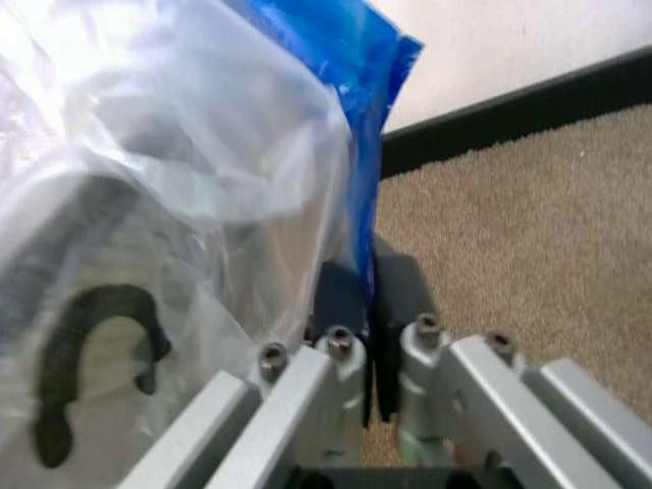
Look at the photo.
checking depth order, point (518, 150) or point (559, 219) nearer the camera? point (559, 219)
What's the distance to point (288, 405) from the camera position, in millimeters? 67 mm
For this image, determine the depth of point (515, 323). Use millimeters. 294 mm
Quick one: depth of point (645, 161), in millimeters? 331 mm
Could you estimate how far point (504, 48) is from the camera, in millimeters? 356 mm
